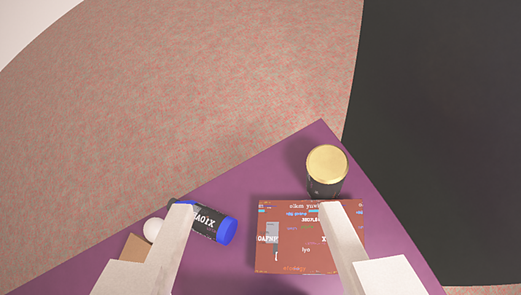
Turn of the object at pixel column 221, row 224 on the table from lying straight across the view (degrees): 23°
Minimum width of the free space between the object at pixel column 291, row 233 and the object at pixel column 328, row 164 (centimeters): 0.7 cm
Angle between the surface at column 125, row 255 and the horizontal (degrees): 0°
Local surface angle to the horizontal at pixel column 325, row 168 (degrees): 0°
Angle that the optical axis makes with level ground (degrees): 61°
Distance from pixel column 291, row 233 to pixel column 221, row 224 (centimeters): 12.2 cm
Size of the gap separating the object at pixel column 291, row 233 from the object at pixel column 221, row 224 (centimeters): 4.4 cm
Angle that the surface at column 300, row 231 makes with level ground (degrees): 0°
